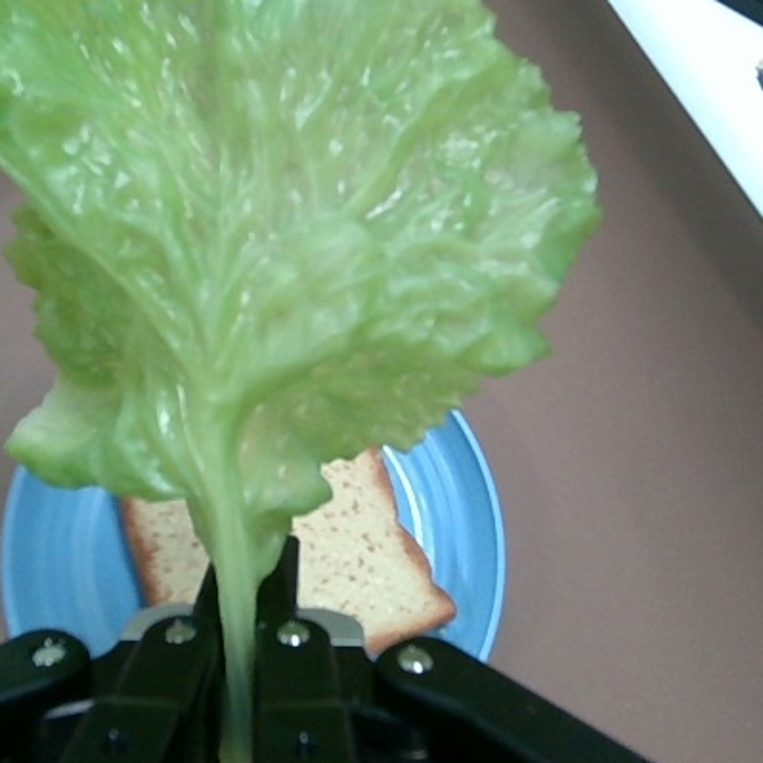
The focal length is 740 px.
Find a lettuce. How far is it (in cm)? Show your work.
Position in the image: (266, 196)
Endpoints: (57, 378), (521, 57)
Size in the image = sqrt((521 - 57)^2 + (378 - 57)^2) = 564 px
Actual size ≈ 9.9 cm
Depth = focal length * actual size / size in the image = 740 * 9.9 / 564 = 13.0 cm
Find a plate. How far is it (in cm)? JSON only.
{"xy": [64, 568], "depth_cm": 29.0}
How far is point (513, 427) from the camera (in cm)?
36.8
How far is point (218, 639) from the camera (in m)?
0.12
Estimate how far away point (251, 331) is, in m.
0.12
